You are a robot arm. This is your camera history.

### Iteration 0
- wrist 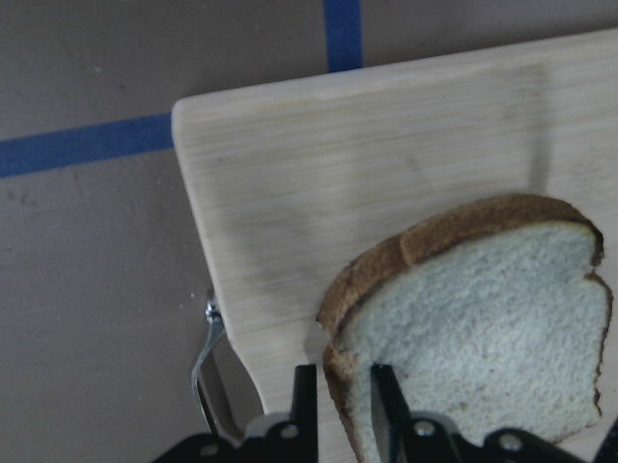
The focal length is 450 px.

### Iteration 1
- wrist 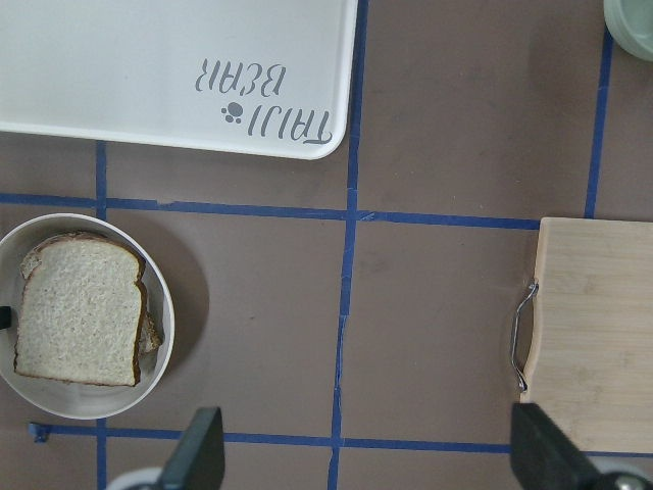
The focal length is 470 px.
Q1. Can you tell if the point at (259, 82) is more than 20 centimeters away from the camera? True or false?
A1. true

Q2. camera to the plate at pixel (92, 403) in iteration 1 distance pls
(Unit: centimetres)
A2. Somewhere near 47.2 centimeters.

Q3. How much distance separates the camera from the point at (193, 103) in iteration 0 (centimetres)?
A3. Somewhere near 11.4 centimeters.

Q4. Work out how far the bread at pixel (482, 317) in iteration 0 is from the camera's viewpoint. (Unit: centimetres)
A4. 14.6 centimeters, roughly.

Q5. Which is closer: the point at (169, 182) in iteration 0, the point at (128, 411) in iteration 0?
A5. The point at (169, 182) in iteration 0 is in front.

